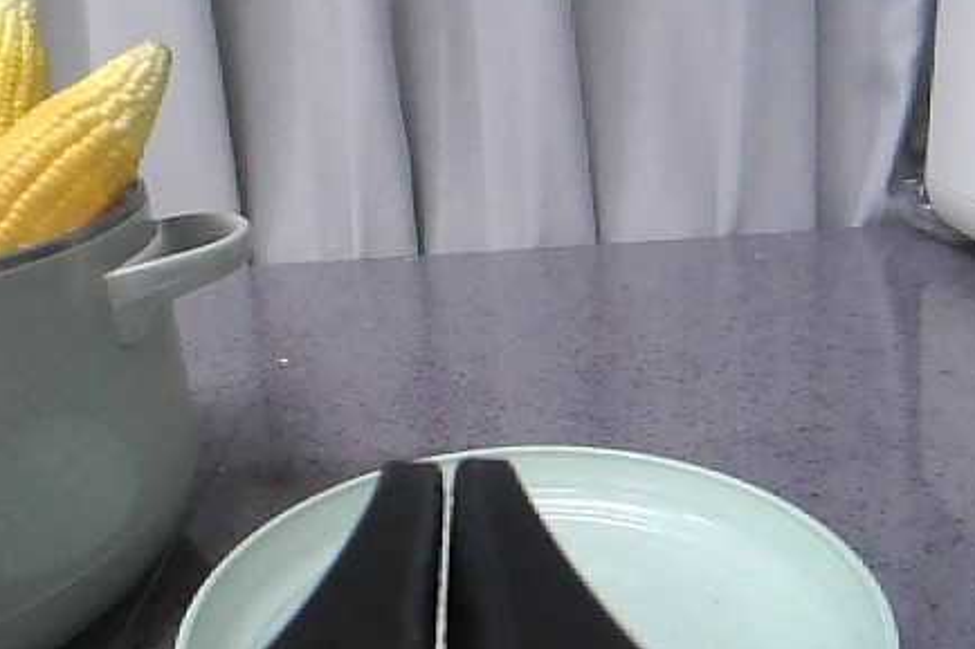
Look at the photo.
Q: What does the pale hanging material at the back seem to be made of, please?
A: Fabric
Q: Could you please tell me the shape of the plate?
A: Round
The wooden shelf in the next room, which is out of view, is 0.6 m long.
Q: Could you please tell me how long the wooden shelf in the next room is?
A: The wooden shelf in the next room is 0.6 m long.
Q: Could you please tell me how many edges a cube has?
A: A cube has 12 edges.
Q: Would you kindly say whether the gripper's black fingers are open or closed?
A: Closed, or nearly so
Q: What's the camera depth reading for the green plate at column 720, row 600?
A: 0.342 m
